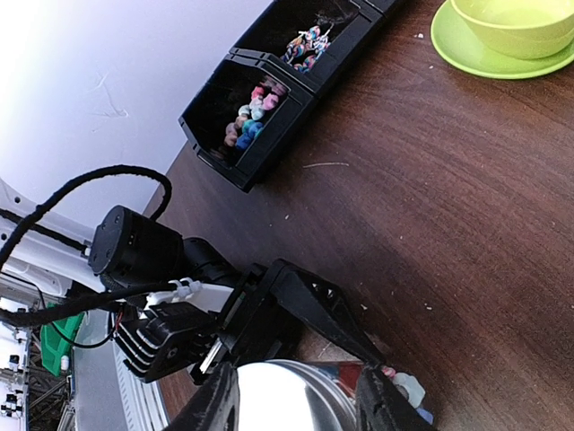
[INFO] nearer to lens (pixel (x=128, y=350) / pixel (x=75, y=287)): pixel (x=128, y=350)
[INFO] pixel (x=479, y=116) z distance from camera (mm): 194
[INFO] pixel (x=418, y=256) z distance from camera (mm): 193
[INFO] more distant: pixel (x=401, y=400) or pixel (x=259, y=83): pixel (x=259, y=83)
